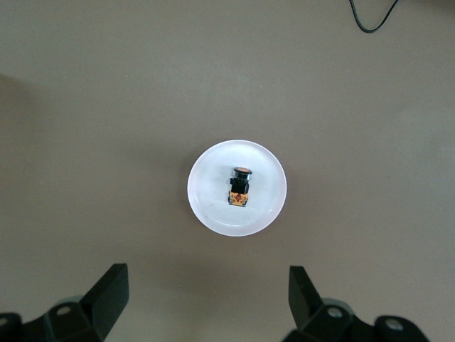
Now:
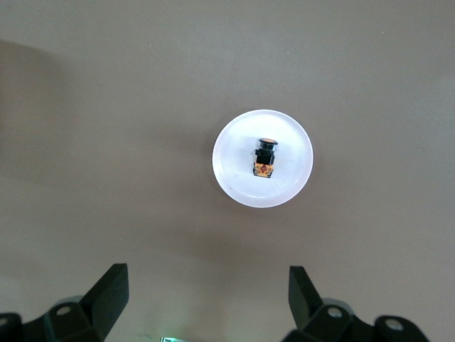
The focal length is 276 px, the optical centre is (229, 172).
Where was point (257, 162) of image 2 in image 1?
[232, 191]
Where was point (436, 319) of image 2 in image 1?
out of view
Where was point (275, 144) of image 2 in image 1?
[249, 173]
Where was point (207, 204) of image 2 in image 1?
[182, 233]
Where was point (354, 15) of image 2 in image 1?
[321, 53]
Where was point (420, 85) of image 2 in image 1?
[383, 118]
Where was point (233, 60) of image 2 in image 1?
[208, 91]
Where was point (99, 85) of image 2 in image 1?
[73, 114]
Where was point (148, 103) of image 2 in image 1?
[123, 132]
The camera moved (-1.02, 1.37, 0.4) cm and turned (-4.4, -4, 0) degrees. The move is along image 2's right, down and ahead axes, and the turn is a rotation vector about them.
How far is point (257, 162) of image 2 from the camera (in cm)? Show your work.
Match in image 1: (232, 191)
Lens distortion: small
With the camera's turn undone = (232, 191) rotated by (4.4, 4, 0) degrees = (251, 170)
Parallax in y = 170 - 162 = 8 px, too small to triangulate
Estimated depth ≈ 49.7 cm
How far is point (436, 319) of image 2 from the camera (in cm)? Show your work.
Match in image 1: out of view, so can't triangulate
Estimated depth ≈ 60.3 cm
